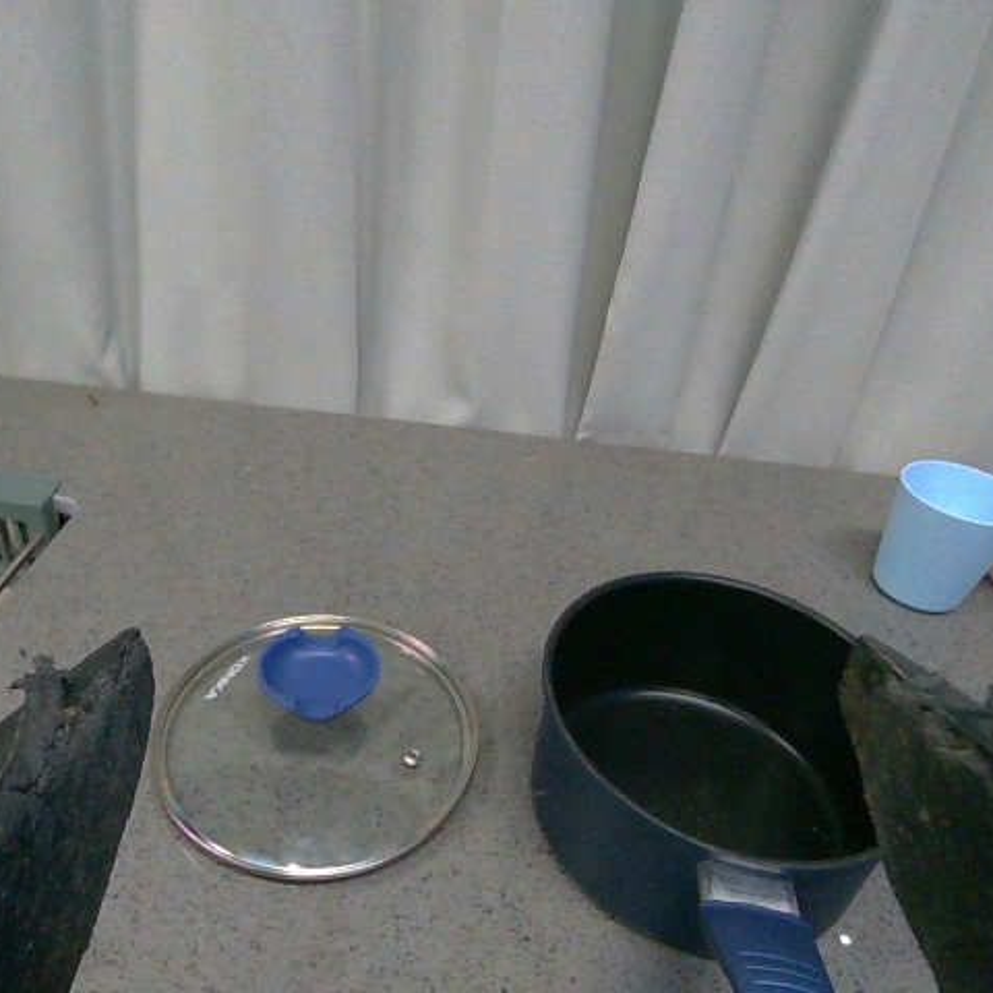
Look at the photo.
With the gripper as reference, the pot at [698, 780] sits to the right.
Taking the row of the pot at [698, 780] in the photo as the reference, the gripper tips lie above it.
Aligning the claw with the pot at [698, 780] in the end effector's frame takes 137 mm to the right and 266 mm down.
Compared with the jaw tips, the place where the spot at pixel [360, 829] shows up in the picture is lower.
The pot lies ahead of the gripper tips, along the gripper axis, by 218 mm.
